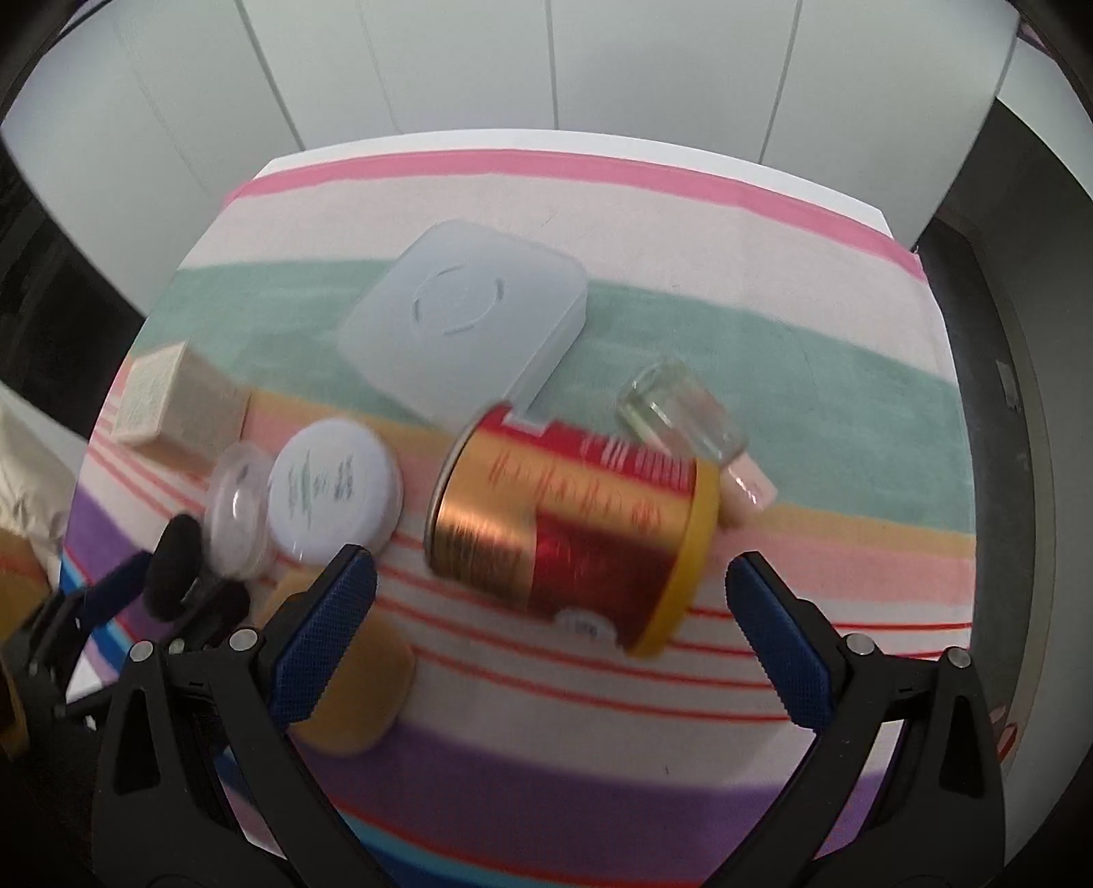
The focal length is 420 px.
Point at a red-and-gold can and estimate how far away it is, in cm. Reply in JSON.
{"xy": [571, 523], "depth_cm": 8.8}
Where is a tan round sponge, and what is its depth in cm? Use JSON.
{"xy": [356, 690], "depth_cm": 10.7}
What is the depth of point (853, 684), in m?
0.05
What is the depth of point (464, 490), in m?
0.09
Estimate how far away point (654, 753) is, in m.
0.11
